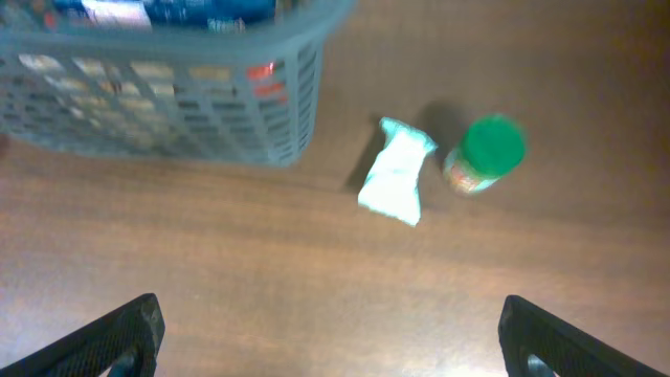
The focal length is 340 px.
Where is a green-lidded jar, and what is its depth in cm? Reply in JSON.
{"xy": [489, 152], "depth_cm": 36.4}
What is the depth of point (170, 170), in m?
0.444
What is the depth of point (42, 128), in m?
0.327
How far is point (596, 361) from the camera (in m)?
0.061
